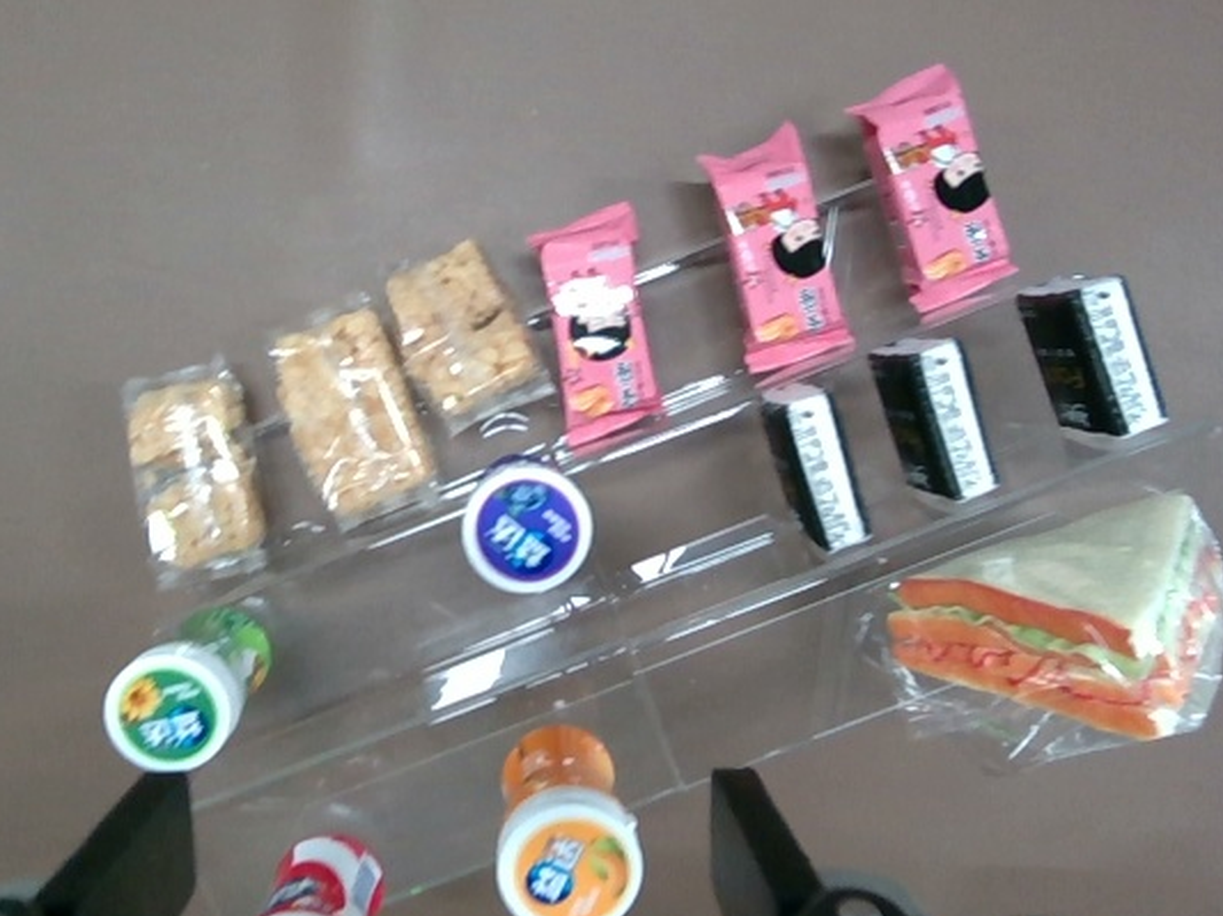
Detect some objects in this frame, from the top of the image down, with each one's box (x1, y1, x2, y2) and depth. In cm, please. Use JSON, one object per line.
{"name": "pink snack packet", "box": [847, 64, 1016, 312], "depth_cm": 46.8}
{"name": "pink snack packet", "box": [698, 122, 854, 374], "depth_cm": 46.7}
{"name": "pink snack packet", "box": [530, 202, 661, 448], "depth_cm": 47.0}
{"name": "oat snack bar", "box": [385, 239, 551, 434], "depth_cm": 48.8}
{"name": "oat snack bar", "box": [271, 305, 436, 528], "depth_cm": 49.5}
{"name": "oat snack bar", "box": [124, 363, 246, 471], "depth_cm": 49.5}
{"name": "small bottle with white cap", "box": [461, 455, 594, 595], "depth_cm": 37.8}
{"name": "oat snack bar", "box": [145, 459, 266, 574], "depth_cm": 49.4}
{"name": "small bottle with white cap", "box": [103, 606, 273, 771], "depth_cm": 38.4}

